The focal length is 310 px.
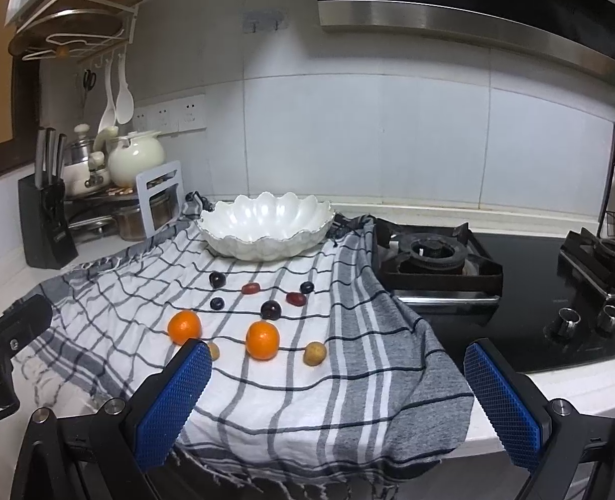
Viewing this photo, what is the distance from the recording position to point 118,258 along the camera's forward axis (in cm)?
58.4

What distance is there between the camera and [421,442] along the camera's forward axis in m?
0.229

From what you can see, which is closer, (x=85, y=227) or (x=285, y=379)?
(x=285, y=379)

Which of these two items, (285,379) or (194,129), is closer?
(285,379)

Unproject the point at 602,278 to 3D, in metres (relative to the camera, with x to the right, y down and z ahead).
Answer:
(0.552, 0.057, 0.384)

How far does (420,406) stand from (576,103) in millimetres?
834

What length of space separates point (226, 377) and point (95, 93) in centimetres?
84.2

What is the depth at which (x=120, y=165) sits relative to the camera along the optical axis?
2.061 ft

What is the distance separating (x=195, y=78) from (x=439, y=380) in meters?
0.819

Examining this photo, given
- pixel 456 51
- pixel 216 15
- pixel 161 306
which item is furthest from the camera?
pixel 216 15

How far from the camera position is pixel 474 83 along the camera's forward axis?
565mm

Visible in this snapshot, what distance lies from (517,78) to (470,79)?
131mm

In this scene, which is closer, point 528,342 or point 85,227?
point 528,342

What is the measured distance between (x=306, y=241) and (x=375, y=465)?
1.252 ft

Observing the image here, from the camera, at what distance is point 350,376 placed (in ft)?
1.012

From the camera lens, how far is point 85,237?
2.450 ft

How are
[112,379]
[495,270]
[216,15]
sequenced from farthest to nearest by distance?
1. [216,15]
2. [495,270]
3. [112,379]

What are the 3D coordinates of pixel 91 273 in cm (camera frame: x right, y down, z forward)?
(-44.5, 4.7, 52.0)

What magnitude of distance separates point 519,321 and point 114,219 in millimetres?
892

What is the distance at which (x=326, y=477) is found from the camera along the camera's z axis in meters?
0.268

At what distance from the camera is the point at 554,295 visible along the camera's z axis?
0.404 meters

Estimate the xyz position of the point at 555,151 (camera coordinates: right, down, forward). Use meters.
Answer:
(0.634, -0.259, 0.580)

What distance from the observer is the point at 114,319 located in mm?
412
